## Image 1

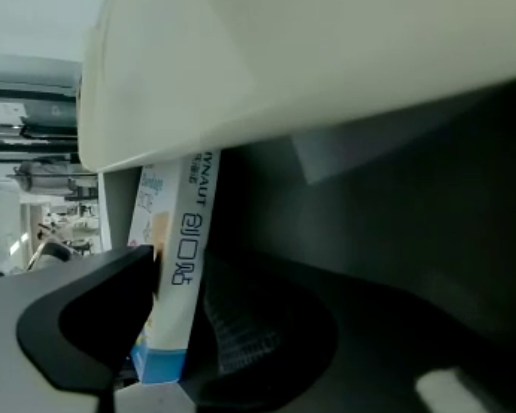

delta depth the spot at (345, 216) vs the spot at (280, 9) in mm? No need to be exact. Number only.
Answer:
66
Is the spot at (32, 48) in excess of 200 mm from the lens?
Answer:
Yes.
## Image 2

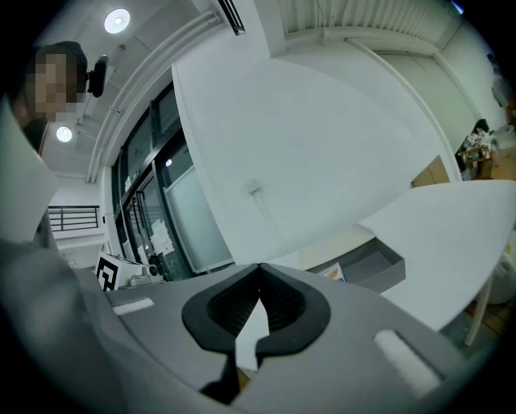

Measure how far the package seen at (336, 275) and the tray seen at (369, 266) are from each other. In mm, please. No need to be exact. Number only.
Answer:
107
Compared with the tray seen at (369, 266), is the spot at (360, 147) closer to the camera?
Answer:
No.
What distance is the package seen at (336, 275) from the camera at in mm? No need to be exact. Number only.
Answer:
242
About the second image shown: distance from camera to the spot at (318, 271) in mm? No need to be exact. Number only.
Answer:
311
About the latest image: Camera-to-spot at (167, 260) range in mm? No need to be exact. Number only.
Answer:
1437
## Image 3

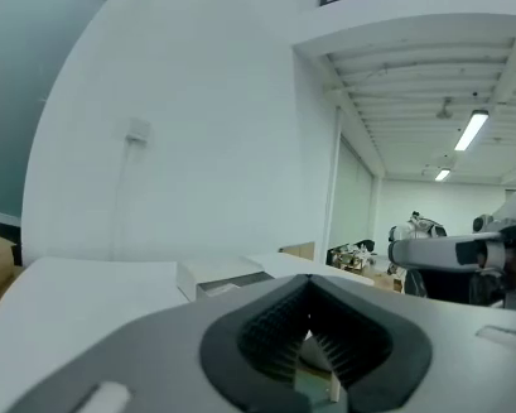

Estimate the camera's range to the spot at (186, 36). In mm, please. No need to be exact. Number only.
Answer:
715
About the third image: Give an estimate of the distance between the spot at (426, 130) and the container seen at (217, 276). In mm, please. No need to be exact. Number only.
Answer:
3503
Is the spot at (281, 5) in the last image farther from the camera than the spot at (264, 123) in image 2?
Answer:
Yes.
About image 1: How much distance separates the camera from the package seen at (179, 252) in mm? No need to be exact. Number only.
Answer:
105
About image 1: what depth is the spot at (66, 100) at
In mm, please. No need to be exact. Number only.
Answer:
1008
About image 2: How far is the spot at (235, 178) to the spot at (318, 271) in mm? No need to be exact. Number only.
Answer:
754
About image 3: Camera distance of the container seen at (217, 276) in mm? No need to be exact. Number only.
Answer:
548
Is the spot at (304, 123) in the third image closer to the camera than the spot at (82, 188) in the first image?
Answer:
Yes.
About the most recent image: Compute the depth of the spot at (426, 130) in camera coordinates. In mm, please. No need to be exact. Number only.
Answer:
2141
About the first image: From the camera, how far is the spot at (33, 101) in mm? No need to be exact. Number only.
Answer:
859
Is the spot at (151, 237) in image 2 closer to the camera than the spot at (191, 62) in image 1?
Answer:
No.
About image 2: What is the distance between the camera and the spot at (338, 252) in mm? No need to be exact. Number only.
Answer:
294
